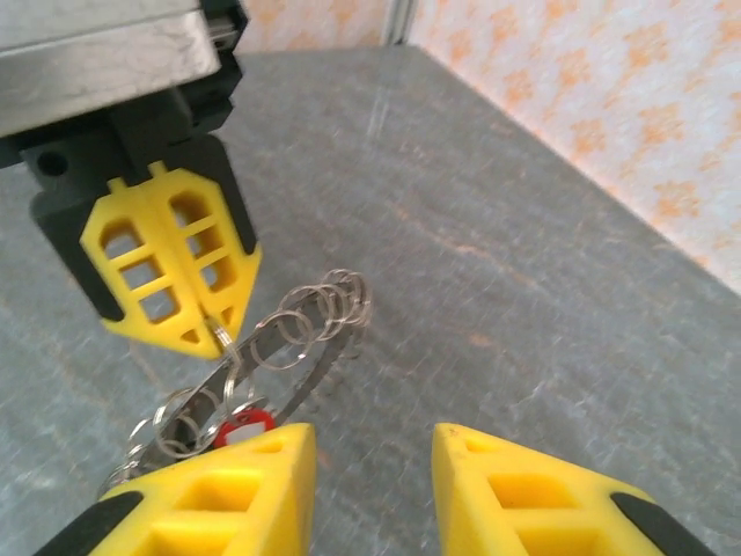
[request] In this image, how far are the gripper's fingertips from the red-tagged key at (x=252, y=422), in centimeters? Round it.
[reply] Approximately 8 centimeters.
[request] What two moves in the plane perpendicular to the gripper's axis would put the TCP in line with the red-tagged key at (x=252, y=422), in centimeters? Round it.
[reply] 4 centimeters left; 4 centimeters down.
